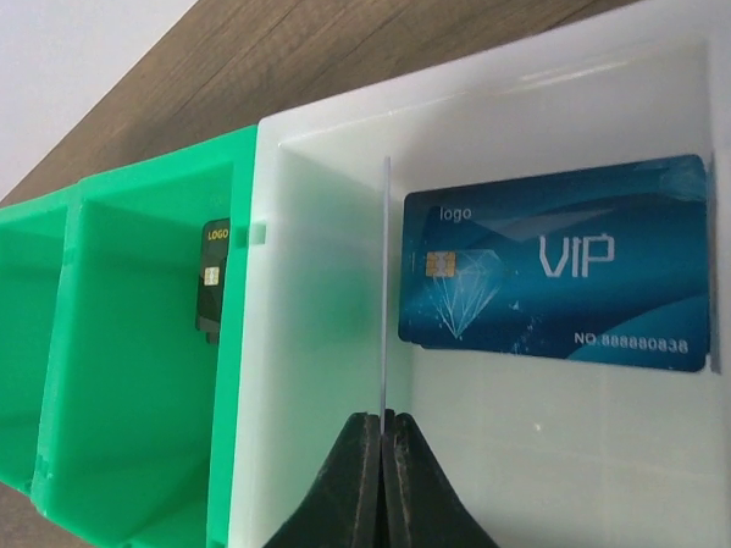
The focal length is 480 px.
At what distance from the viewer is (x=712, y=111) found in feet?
0.24

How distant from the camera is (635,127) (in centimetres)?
11.0

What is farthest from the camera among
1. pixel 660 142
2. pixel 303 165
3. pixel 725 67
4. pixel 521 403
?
pixel 521 403

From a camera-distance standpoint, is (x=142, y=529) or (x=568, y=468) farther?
(x=142, y=529)

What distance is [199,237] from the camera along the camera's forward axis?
0.25 metres

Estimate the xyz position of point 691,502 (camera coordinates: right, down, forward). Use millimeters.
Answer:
(91, 64, 131)

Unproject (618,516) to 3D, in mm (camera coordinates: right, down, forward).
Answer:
(76, 73, 141)

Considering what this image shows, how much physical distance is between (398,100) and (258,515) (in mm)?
111

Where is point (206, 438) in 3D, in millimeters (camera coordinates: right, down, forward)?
(-83, 86, 250)

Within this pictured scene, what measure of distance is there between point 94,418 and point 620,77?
0.746 ft

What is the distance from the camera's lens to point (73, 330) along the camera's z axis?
20.2 cm

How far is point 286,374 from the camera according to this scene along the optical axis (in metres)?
0.13

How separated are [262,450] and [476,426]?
80mm

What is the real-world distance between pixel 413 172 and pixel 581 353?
0.07 metres

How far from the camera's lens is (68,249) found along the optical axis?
20.9 cm

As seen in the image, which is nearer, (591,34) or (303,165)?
(591,34)

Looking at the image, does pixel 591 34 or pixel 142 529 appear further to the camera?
pixel 142 529

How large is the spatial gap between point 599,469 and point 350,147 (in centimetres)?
12.3

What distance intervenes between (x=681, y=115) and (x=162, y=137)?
0.32 m

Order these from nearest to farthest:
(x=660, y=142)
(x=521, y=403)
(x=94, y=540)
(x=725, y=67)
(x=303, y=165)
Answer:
1. (x=725, y=67)
2. (x=660, y=142)
3. (x=303, y=165)
4. (x=521, y=403)
5. (x=94, y=540)

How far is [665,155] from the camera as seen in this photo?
12.6 centimetres

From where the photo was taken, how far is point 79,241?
0.20 meters

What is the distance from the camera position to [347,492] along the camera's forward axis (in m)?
0.06
